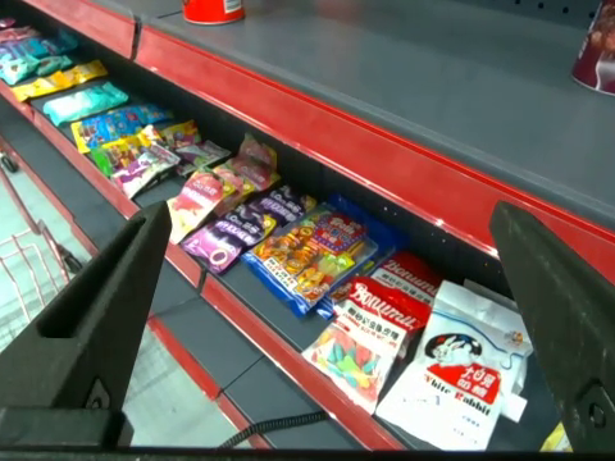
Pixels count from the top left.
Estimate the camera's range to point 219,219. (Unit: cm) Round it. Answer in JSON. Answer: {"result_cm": 82}
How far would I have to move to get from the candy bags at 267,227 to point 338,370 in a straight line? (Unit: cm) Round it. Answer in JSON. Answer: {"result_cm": 31}
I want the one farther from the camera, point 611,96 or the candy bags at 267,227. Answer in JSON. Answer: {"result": "candy bags at 267,227"}
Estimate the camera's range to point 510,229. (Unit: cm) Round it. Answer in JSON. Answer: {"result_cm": 12}
